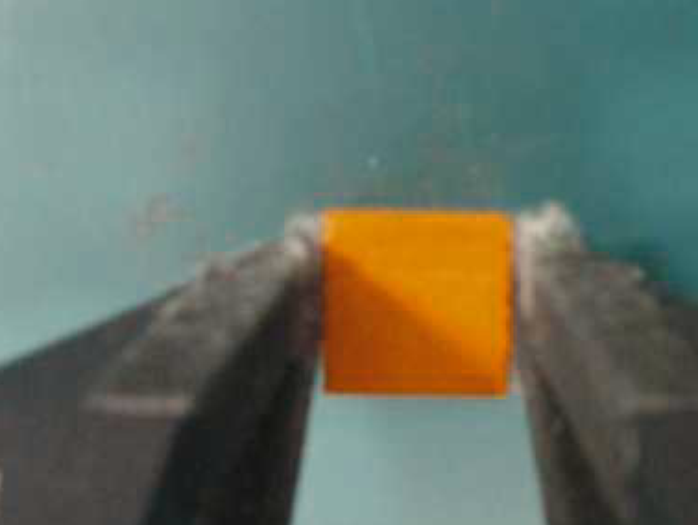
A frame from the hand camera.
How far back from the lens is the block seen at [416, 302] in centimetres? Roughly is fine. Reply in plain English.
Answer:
The block seen at [416, 302] lies at roughly 15 centimetres from the camera.
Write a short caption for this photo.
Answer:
An orange block held between two gripper fingers above a teal surface.
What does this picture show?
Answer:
A gripper's two dark fingers hold an orange block between their tips, over a blue-green surface.
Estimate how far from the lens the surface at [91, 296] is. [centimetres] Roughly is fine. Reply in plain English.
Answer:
The surface at [91, 296] has a depth from the camera of 19 centimetres.
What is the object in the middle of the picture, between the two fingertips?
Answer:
An orange block
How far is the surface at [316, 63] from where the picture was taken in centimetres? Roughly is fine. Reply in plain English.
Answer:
The distance from the camera to the surface at [316, 63] is 18 centimetres.
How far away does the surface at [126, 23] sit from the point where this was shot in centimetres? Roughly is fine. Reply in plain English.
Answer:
Relative to the camera, the surface at [126, 23] sits at a depth of 19 centimetres.
